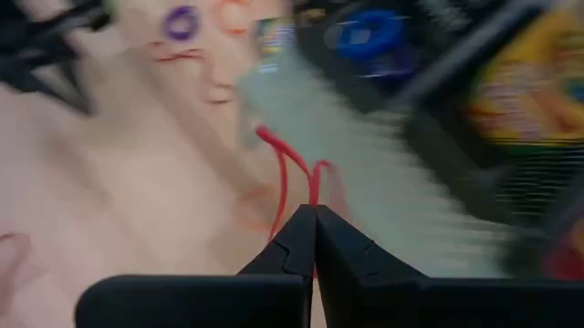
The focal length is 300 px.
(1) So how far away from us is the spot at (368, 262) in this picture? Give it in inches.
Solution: 2.5 inches.
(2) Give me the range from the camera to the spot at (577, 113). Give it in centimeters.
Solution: 18.5 centimeters.
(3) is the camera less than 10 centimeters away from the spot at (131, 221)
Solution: No.
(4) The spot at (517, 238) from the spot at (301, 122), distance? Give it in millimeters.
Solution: 166 millimeters.
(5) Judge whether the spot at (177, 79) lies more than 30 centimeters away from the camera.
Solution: Yes.
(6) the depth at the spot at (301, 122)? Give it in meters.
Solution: 0.227 meters.
